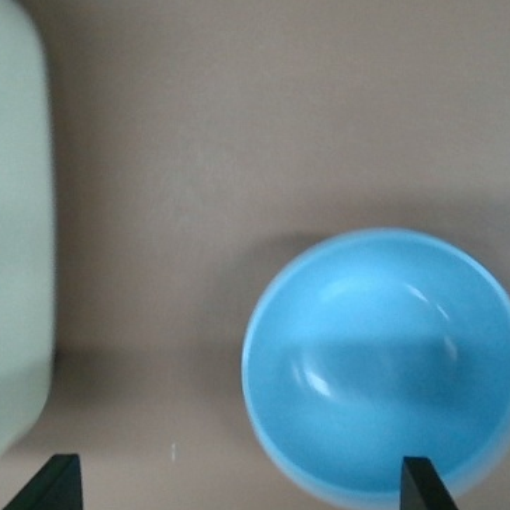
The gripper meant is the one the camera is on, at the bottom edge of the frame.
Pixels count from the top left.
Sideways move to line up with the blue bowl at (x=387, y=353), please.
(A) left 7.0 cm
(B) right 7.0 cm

(B) right 7.0 cm

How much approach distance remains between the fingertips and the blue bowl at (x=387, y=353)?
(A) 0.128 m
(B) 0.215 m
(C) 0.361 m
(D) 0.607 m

(A) 0.128 m

